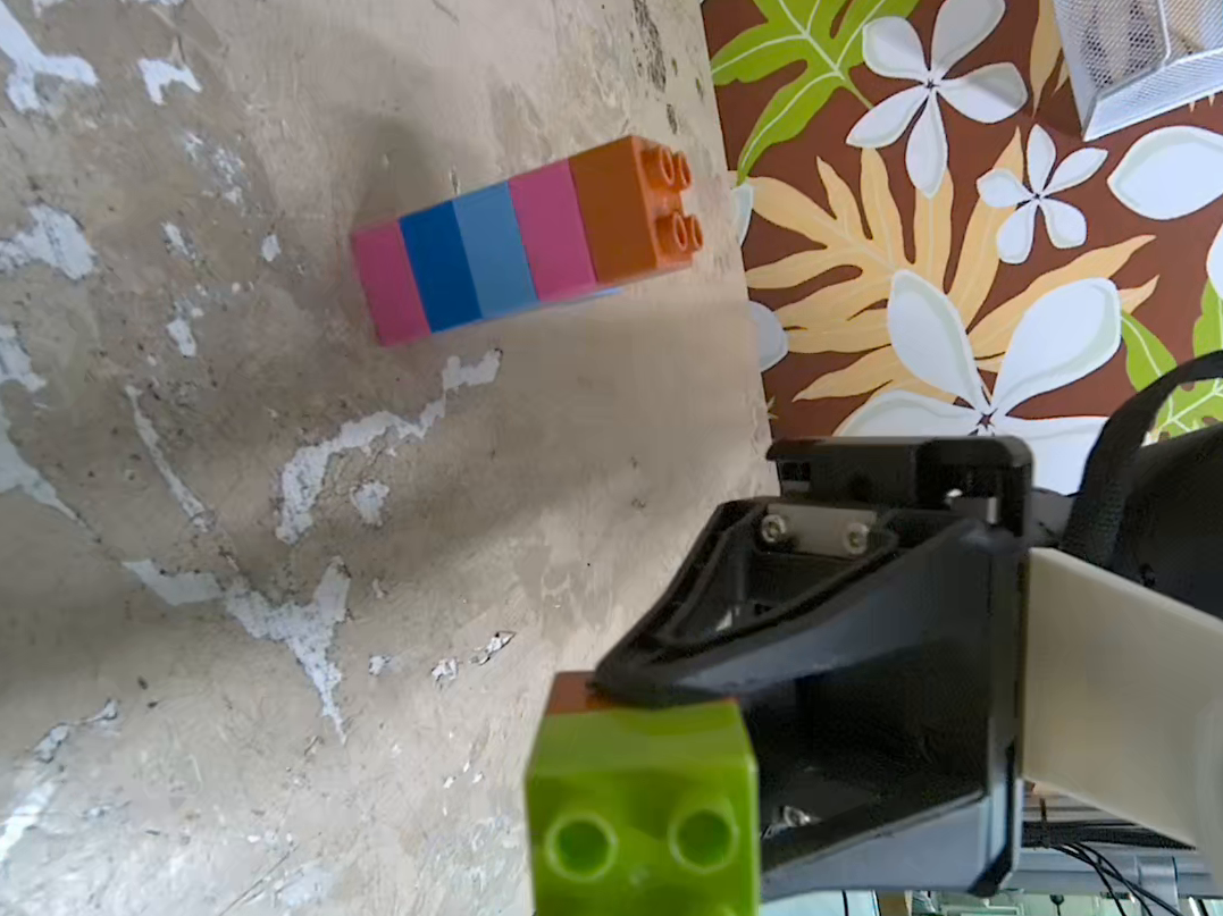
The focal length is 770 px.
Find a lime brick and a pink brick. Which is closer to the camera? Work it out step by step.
Lime brick: at (644, 843), depth ≈ 10.3 cm
Pink brick: at (545, 201), depth ≈ 20.9 cm
Compare the depths: 10.3 < 20.9
Answer: lime brick
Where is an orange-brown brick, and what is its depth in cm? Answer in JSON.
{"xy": [629, 177], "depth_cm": 19.9}
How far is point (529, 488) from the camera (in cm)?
31.2
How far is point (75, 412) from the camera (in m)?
0.155
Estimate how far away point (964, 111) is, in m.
0.654
